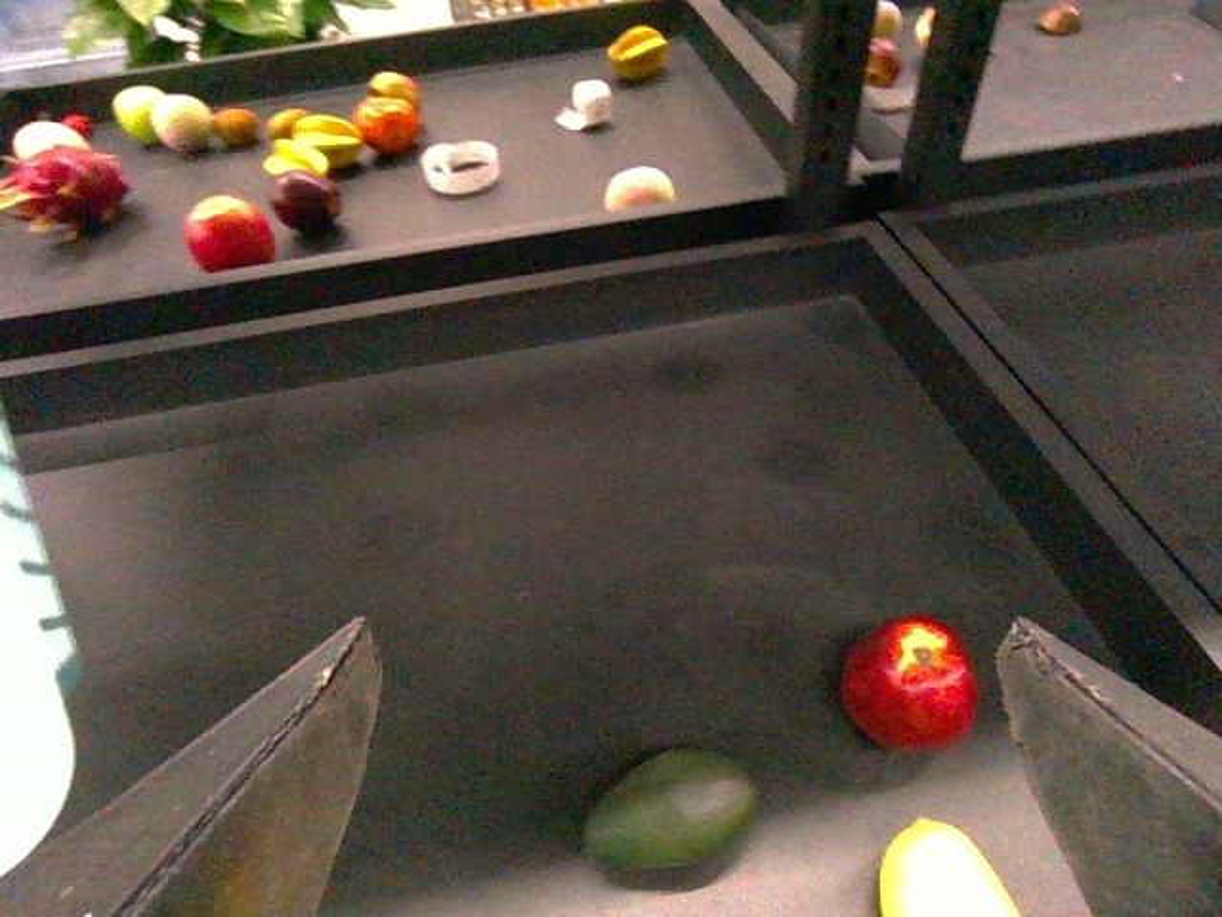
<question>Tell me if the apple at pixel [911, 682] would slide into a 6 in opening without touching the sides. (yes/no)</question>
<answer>Yes</answer>
